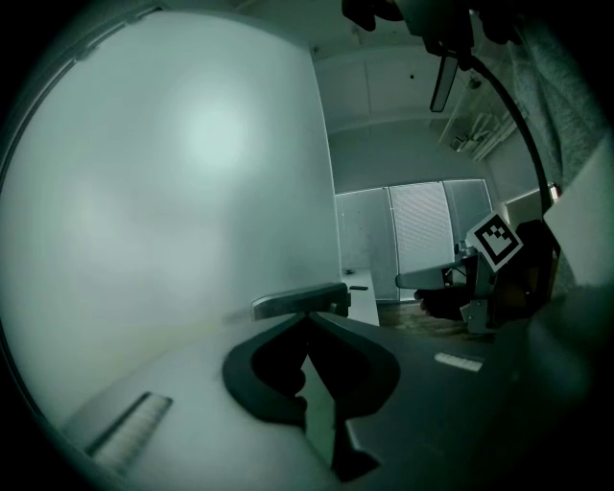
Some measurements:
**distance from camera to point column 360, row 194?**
Approximately 2.72 metres.

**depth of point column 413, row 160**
Approximately 2.27 metres.

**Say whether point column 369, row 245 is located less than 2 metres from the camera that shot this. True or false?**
False.

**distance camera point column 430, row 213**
Approximately 2.31 metres.

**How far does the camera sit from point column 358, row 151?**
Approximately 2.57 metres.

